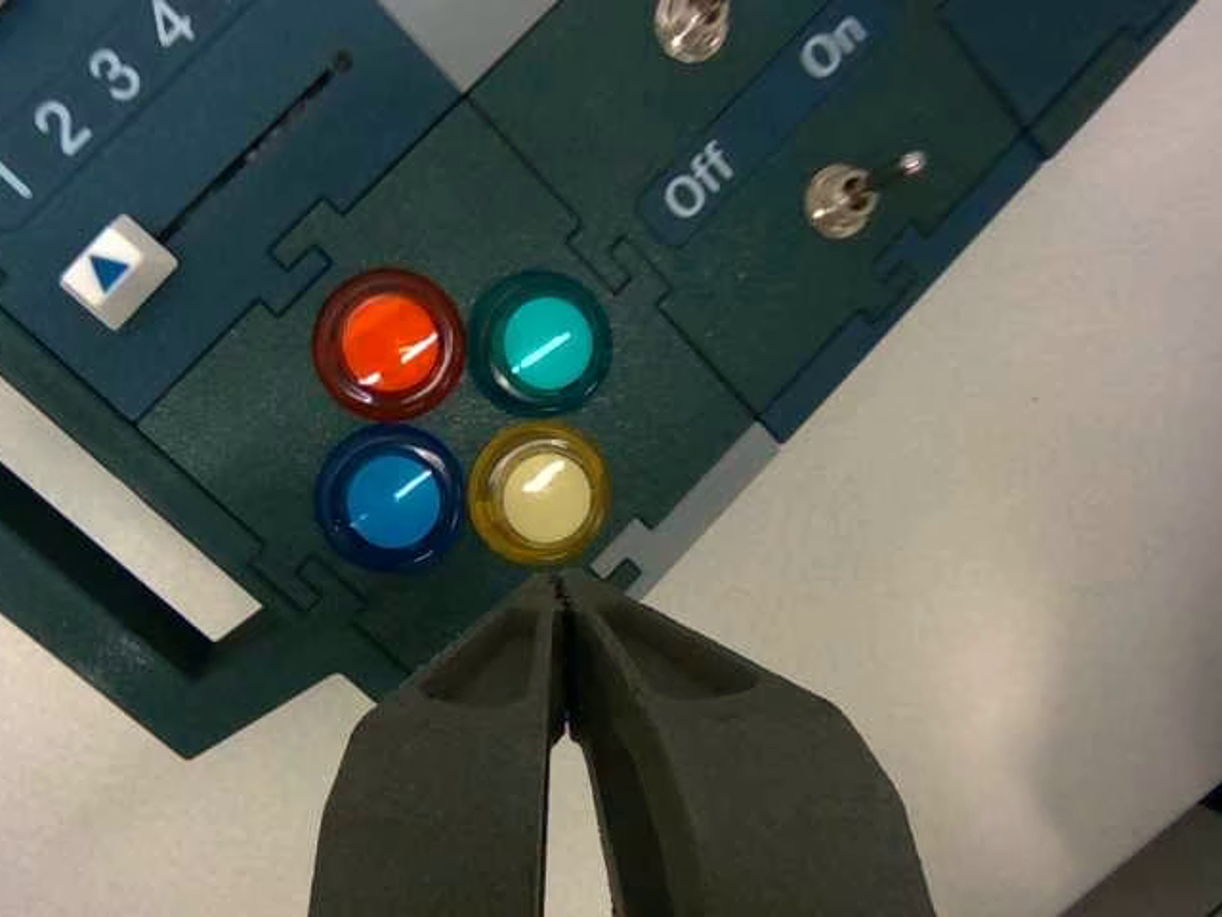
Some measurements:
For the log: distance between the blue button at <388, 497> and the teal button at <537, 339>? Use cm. Approximately 4.6 cm.
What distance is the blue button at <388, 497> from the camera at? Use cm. Approximately 17.5 cm.
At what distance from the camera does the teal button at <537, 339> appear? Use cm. Its depth is about 17.7 cm.
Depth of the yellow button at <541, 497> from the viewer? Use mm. Roughly 181 mm.
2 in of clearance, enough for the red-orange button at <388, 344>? yes
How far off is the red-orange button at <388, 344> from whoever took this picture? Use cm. Estimated at 17.2 cm.
